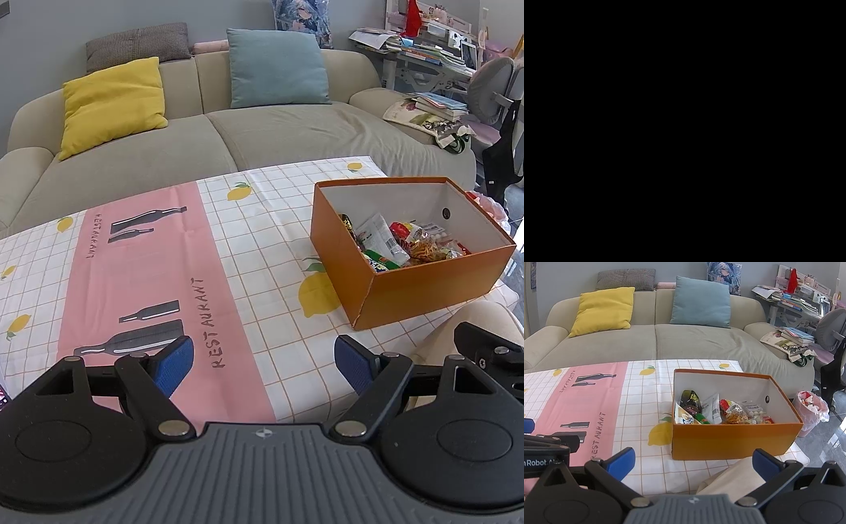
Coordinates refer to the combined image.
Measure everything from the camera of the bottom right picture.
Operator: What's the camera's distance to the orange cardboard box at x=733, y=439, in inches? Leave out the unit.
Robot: 14.0
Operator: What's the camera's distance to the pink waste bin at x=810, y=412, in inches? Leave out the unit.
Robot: 33.3
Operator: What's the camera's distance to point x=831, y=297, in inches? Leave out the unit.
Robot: 51.7
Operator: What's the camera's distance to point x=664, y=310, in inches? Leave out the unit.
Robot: 52.2
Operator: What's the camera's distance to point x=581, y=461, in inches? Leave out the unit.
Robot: 14.1
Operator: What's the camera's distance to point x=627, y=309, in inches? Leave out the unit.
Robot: 45.4
